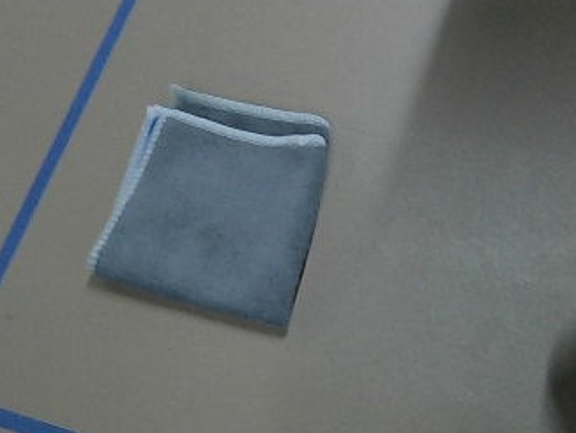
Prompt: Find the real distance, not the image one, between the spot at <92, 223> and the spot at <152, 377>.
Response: 10.9 centimeters

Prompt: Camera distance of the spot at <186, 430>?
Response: 44.2 centimeters

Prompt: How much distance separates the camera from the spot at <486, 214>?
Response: 47.9 centimeters

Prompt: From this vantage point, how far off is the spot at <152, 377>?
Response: 45.8 centimeters

